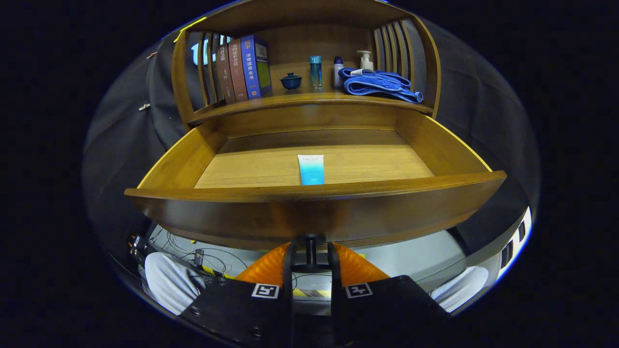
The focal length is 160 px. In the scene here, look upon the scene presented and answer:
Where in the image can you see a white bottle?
[336,68]

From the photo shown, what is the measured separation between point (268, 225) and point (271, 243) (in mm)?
39

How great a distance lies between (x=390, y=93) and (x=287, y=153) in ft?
0.886

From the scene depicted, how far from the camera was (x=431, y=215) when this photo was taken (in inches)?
4.53

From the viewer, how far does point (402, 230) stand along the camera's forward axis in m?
0.130

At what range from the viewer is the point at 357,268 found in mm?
85

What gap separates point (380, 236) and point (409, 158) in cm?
23.9

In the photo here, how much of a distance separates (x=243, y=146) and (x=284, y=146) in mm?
113

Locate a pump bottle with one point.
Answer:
(365,60)

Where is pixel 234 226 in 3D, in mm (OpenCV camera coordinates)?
(-67, 45, 118)

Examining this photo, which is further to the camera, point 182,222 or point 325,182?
point 325,182

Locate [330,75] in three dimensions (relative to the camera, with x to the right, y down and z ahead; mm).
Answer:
(64, -442, 455)

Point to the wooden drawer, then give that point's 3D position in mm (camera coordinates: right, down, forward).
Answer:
(314, 212), at (1, 25, 103)

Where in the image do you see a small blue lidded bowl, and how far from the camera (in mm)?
(291, 80), 383 mm

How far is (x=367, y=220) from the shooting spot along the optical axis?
0.112 m

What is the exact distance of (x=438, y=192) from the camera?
0.092m

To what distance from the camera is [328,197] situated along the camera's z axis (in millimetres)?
93

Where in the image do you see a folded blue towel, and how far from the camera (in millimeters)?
(379, 84), 243 millimeters

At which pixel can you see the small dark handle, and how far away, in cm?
[309, 240], 12.4 cm

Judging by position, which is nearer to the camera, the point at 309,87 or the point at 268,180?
the point at 268,180

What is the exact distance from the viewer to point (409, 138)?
1.037ft

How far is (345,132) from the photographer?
37.7 cm

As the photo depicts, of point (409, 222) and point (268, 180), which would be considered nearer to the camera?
point (409, 222)
